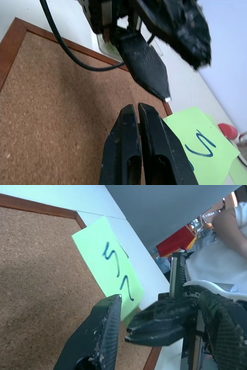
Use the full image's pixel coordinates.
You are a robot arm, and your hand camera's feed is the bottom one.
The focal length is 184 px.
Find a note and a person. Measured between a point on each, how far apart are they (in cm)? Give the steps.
Note: at (112, 264), depth: about 13.3 cm
Person: at (239, 250), depth: about 79.2 cm
Offset across the image: about 44.6 cm
Depth offset = 79.2 - 13.3 = 65.9 cm
Total distance = sqrt(offset across the image^2 + depth offset^2) = sqrt(44.6^2 + 65.9^2) = 79.6 cm
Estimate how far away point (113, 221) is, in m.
0.533
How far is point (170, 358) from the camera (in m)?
0.365
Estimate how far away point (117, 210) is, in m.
0.642
